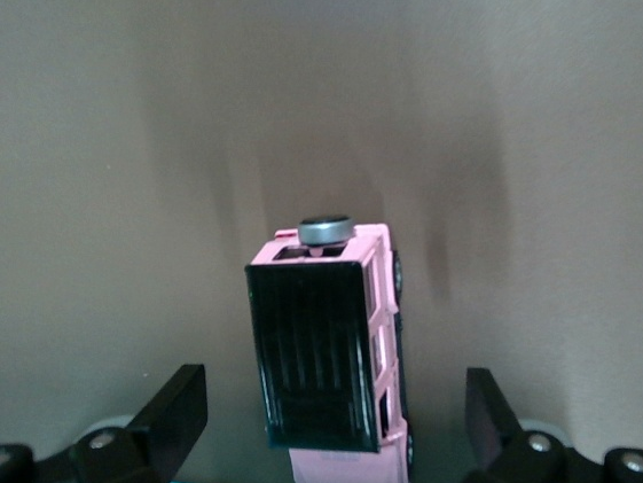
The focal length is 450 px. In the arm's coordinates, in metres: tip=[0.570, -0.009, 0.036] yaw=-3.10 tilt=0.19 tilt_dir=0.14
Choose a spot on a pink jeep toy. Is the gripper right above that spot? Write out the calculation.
Pink jeep toy: pixel (339, 340)
Going straight down, the gripper lands at: (340, 376)
Offset right in the image ~ 0.003 m
Offset up in the image ~ 0.020 m
Image right, in the arm's axes = (cos(yaw), sin(yaw)) = (cos(-3.10), sin(-3.10)) = (-0.999, -0.042)
Image up, in the arm's axes = (-sin(yaw), cos(yaw)) = (0.042, -0.999)
Move = offset right * image right + offset up * image up = 0.003 * (-0.999, -0.042) + 0.020 * (0.042, -0.999) = (-0.002, -0.020) m
Target = tip + move = (0.570, -0.009) + (-0.002, -0.020) = (0.568, -0.029) m
Distance to move = sqrt((-0.002)**2 + (-0.020)**2) = 0.02010 m
Lined up (within 0.02 m)? 0.02010 >= 0.02, so no
